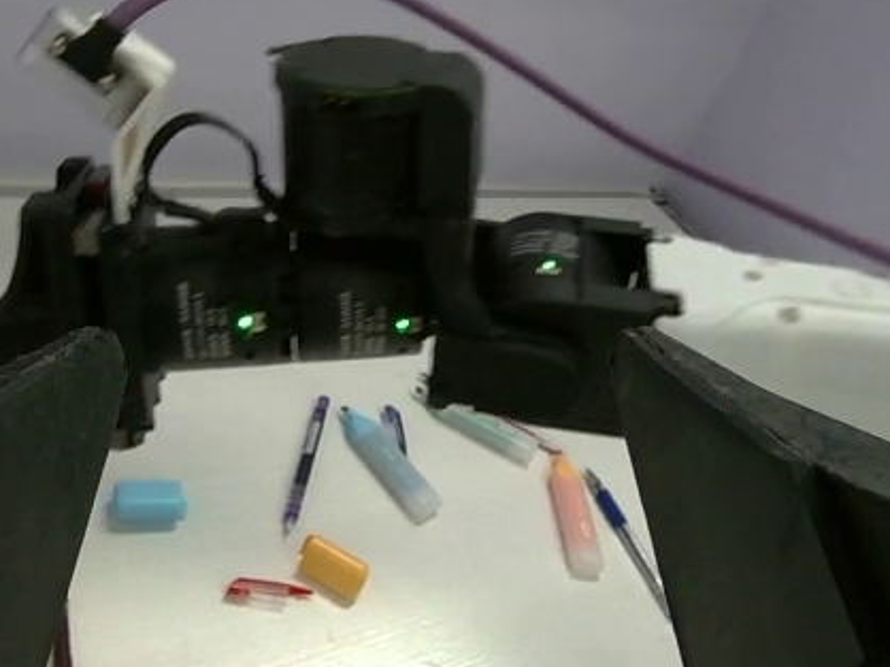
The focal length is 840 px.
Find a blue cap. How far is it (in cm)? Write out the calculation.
Pixel: (143, 501)
Edges: (111, 503), (186, 503)
Size in the image = 186 - 111 = 75 px
Physical size ≈ 4.3 cm
Distance = focal length · physical size / size in the image = 840 · 4.3 / 75 = 48.2 cm
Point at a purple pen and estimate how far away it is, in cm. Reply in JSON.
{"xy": [322, 401], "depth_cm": 61.3}
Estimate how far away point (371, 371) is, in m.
0.662
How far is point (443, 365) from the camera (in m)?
0.294
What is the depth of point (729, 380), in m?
0.113
